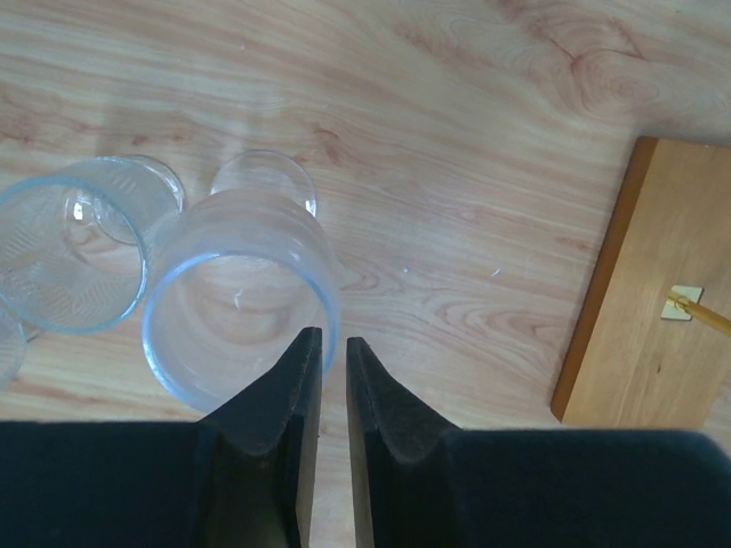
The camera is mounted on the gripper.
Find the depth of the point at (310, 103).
Close to 292 mm.
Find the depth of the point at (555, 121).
Close to 319 mm.
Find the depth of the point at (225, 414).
Close to 81 mm.
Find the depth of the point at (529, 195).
Close to 334 mm.
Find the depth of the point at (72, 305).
Close to 216 mm.
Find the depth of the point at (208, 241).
Close to 149 mm.
